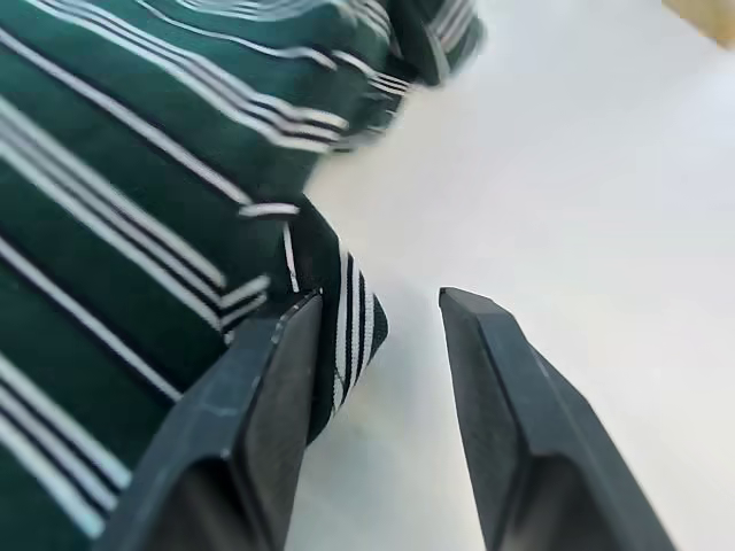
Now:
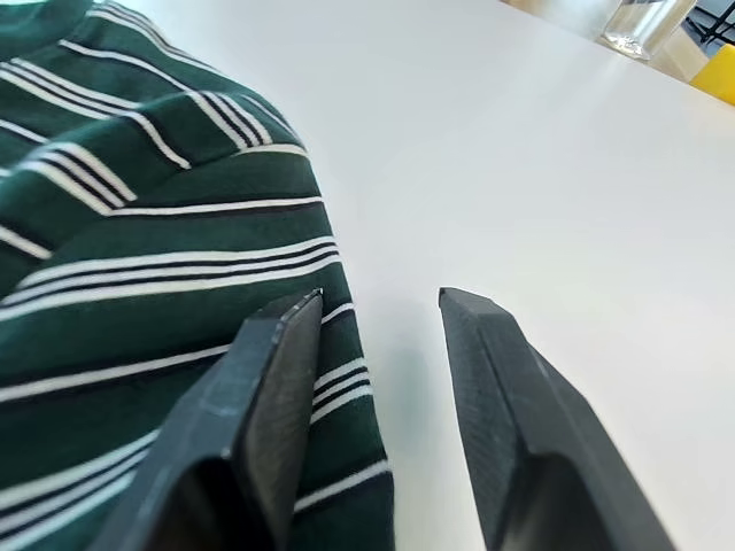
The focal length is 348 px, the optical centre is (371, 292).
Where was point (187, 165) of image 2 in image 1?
moved
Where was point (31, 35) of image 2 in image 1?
out of view
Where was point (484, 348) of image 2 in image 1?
on the gripper
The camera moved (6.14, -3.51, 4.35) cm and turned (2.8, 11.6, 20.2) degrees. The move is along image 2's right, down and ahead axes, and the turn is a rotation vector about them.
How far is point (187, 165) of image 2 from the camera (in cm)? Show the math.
Same point in image 1: it moved, so can't triangulate
Estimated depth ≈ 11.0 cm
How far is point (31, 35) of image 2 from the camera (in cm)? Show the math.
Same point in image 1: out of view, so can't triangulate
Estimated depth ≈ 13.6 cm
